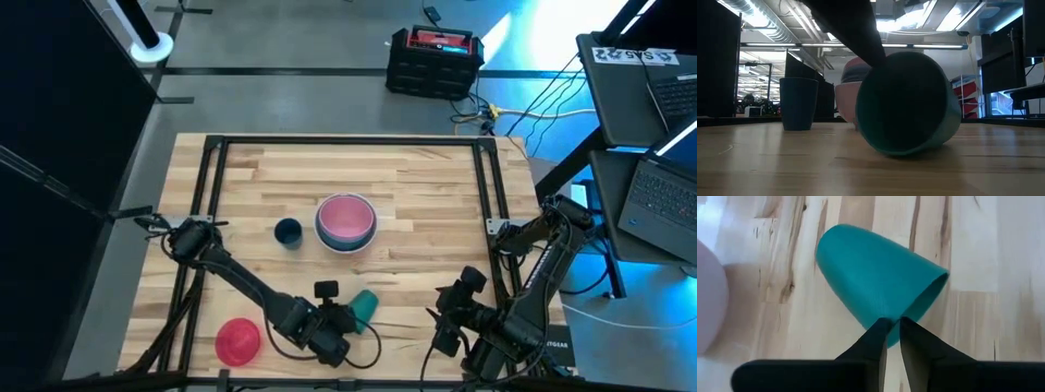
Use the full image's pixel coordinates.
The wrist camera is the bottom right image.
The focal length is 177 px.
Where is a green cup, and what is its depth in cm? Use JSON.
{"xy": [871, 272], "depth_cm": 12.3}
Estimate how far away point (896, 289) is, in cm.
11.1
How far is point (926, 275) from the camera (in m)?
0.11
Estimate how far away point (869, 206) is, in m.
0.21
